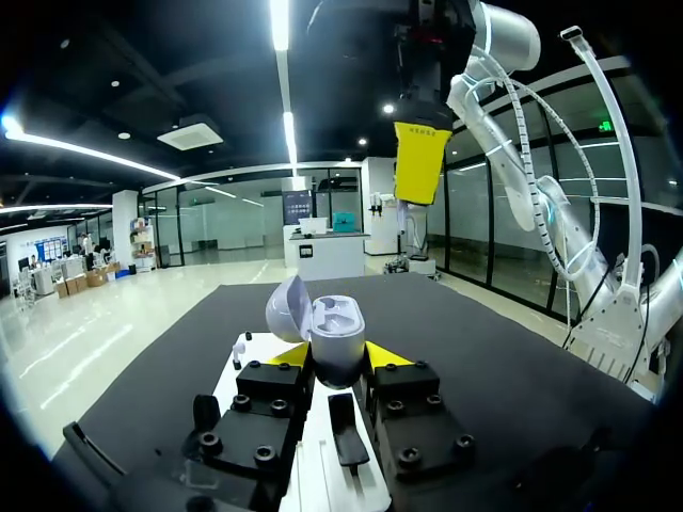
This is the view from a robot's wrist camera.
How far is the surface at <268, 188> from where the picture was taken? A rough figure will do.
482 centimetres.
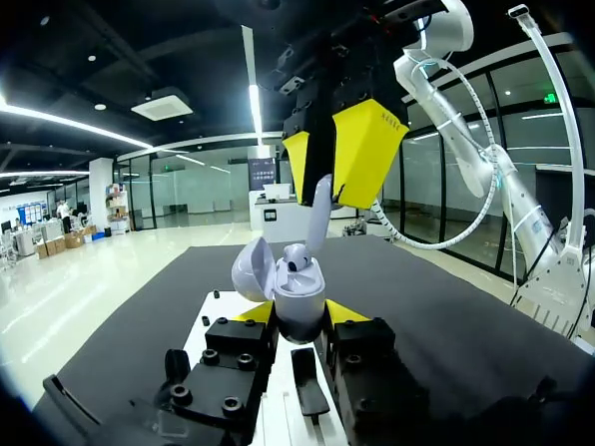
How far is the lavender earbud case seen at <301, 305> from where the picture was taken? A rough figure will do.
9 centimetres.
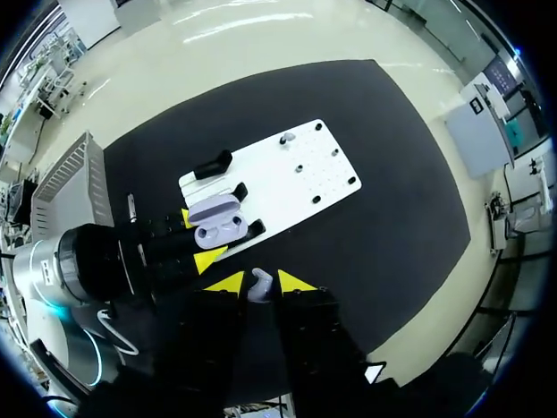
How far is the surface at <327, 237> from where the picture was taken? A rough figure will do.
31 centimetres.
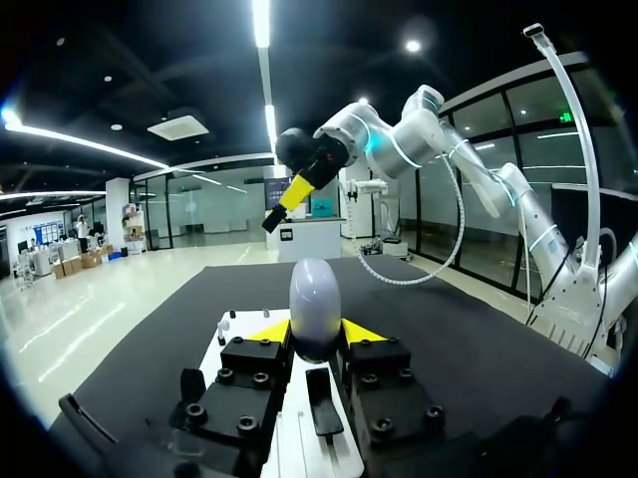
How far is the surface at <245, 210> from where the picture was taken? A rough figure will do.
487 centimetres.
